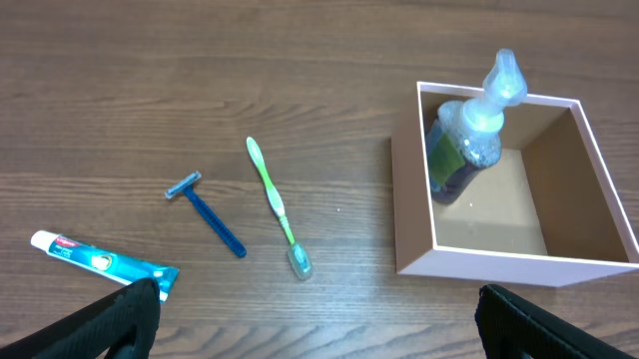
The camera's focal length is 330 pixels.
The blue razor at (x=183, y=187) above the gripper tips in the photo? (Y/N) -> Y.
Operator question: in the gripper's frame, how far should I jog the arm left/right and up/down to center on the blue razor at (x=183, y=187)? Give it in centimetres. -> To line the gripper up with the blue razor at (x=183, y=187) in its own frame, it should move 15.4 cm left and 9.5 cm down.
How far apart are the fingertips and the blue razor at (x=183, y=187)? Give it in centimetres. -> roughly 31.0 cm
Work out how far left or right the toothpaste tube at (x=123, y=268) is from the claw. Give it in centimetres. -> Something like 19.3 cm left.
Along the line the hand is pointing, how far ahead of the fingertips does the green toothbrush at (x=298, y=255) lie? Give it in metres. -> 0.193 m along the approach axis.
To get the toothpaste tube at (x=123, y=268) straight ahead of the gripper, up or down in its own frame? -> To aim directly at the toothpaste tube at (x=123, y=268), the end effector must shift, in its own frame, down.
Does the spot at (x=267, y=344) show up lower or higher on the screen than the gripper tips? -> In the image, the spot at (x=267, y=344) appears lower than the gripper tips.
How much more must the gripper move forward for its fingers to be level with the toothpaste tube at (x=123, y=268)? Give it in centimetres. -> Around 17.3 cm forward.
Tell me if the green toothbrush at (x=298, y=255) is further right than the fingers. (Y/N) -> N
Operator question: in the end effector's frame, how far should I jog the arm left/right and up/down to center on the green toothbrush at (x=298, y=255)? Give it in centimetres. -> The gripper should go 2.3 cm left and 14.2 cm down.
